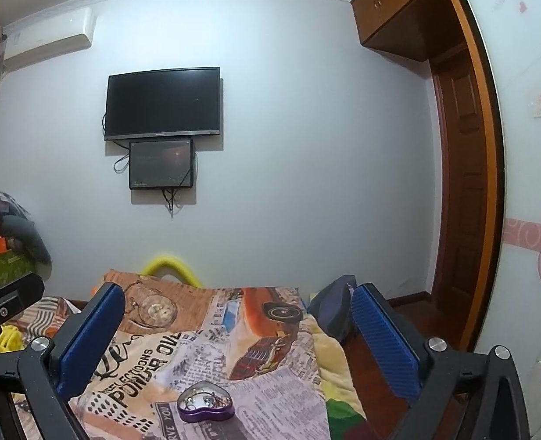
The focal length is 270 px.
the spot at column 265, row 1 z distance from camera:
148.4 centimeters
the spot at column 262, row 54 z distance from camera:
153.7 centimeters
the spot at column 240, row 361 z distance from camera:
56.8 centimeters
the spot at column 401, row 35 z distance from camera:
139.7 centimeters
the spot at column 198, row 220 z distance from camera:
159.6 centimeters
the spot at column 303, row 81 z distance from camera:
161.0 centimeters
